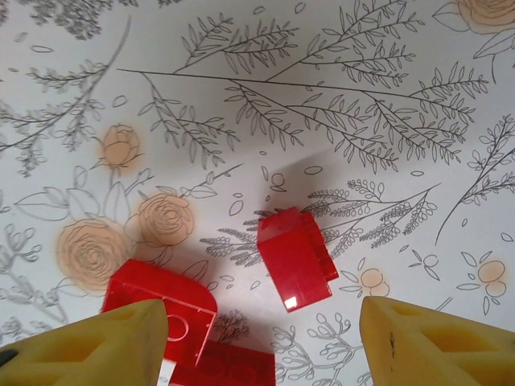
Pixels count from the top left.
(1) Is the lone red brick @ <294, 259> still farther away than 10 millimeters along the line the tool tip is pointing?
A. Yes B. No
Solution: A. Yes
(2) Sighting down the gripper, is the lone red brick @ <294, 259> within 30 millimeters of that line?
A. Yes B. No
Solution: A. Yes
